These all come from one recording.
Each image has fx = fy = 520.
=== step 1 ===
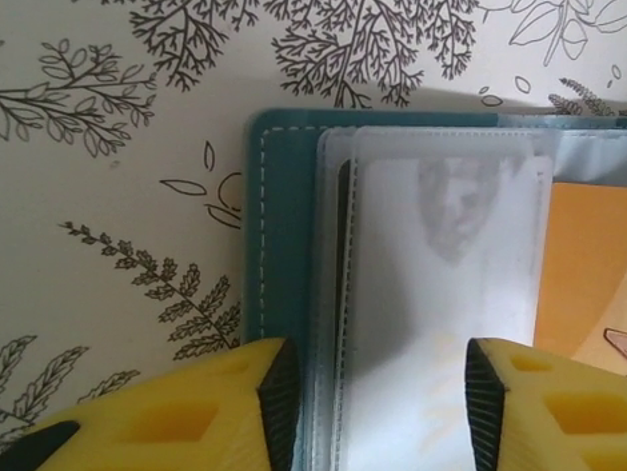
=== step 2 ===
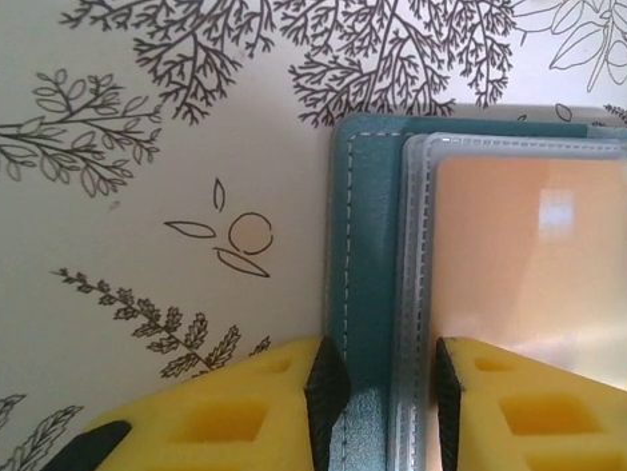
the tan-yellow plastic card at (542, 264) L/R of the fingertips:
right
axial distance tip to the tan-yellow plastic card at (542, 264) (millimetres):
17
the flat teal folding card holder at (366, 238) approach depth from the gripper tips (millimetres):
9
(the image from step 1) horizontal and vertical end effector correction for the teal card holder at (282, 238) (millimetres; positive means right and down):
-19, -19
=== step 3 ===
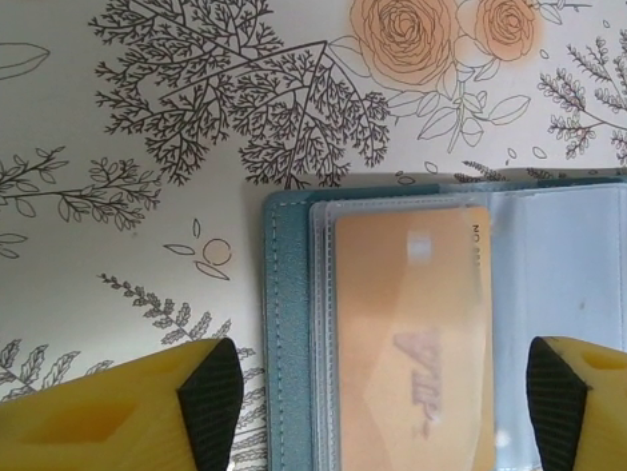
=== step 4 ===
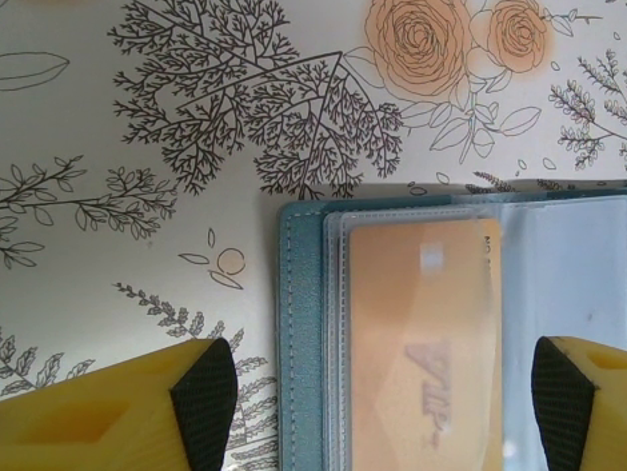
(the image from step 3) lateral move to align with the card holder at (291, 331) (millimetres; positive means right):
-24
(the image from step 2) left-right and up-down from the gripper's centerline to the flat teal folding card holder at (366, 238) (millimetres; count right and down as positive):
-3, -21
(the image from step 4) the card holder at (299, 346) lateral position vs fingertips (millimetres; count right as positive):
-22
